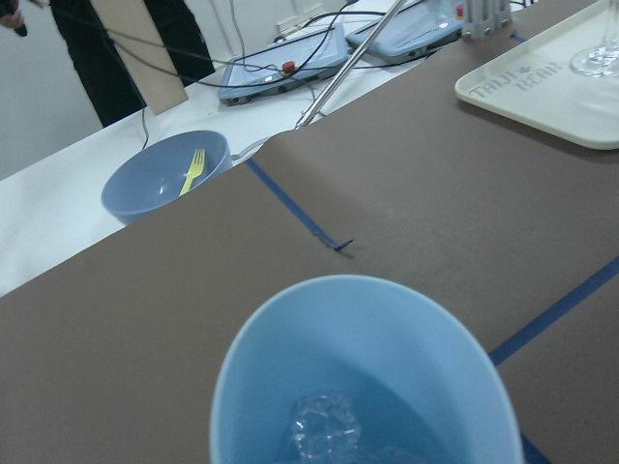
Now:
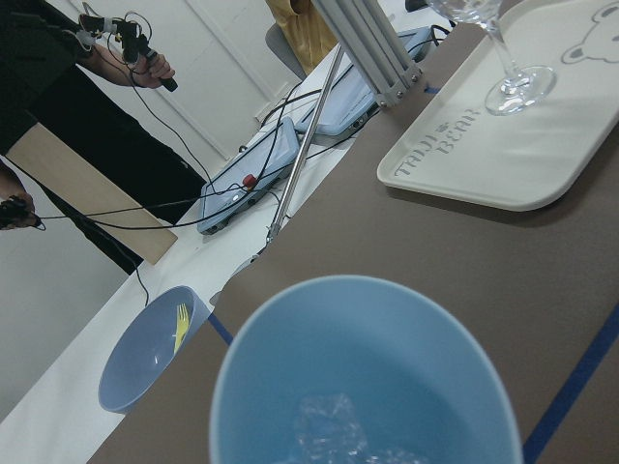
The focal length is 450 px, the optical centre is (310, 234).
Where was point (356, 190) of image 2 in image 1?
[424, 97]
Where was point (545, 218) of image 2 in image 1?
[607, 159]
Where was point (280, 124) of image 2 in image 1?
[332, 28]
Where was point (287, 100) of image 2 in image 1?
[341, 10]
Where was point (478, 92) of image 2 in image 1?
[564, 52]
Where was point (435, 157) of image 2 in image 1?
[512, 90]
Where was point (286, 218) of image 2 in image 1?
[319, 115]
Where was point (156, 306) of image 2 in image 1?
[170, 143]
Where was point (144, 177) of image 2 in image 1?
[166, 28]
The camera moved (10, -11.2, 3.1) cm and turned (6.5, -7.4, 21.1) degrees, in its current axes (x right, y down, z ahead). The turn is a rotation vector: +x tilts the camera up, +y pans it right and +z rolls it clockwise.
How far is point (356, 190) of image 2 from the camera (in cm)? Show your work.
Match in image 1: (424, 97)
Lens distortion: small
With the camera's turn undone = (424, 97) rotated by (-6.5, 7.4, -21.1) degrees = (433, 104)
Disparity in y = 104 - 190 = -86 px
Pixels from centre = 104 - 234 = -130 px
Depth = (focal length × move down - pixels from centre × move ahead) / disparity = (450 × (-11.2) - (-130) × 3.1) / (-86) = (-5040 - (-403)) / (-86) = -4637 / (-86) = 53.9 cm
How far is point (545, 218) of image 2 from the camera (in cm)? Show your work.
Match in image 1: (607, 159)
Lens distortion: small
With the camera's turn undone = (607, 159) rotated by (-6.5, 7.4, -21.1) degrees = (645, 86)
Disparity in y = 86 - 218 = -132 px
Pixels from centre = 86 - 234 = -148 px
Depth = (focal length × move down - pixels from centre × move ahead) / disparity = (450 × (-11.2) - (-148) × 3.1) / (-132) = (-5040 - (-458.8)) / (-132) = -4581.2 / (-132) = 34.7 cm
